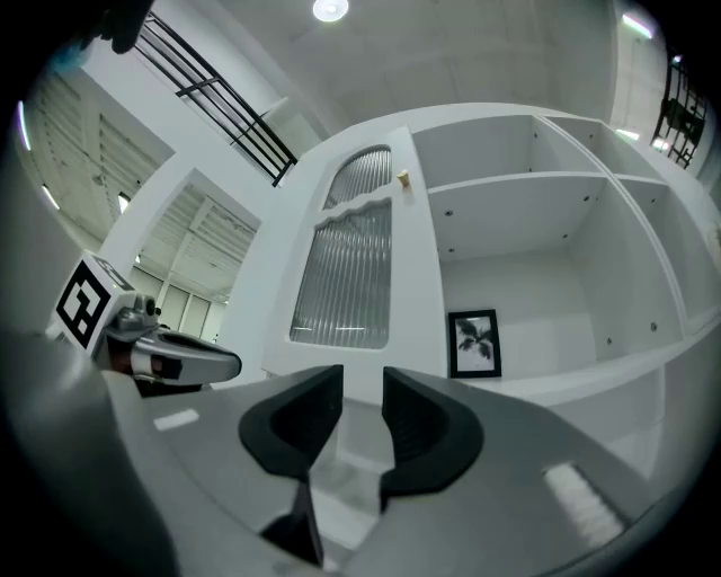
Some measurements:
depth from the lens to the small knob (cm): 25.2
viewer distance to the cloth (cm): Not in view.
